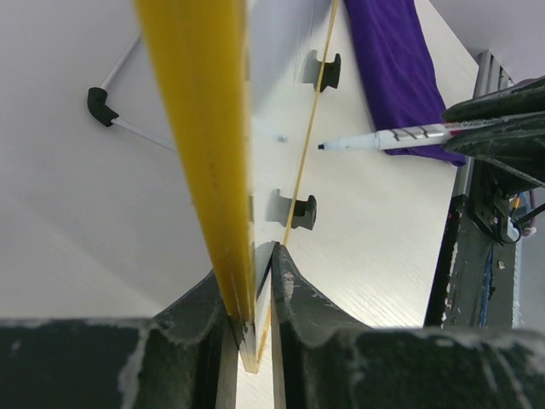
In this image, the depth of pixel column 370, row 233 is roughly thirty-four centimetres.
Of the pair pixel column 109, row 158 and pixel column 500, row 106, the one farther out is pixel column 109, row 158.
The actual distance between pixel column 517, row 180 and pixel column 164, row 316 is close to fifty-four centimetres.
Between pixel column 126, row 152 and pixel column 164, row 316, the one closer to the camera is pixel column 164, row 316.
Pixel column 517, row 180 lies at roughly forty-nine centimetres from the camera.
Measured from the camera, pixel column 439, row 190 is forty-three centimetres away.
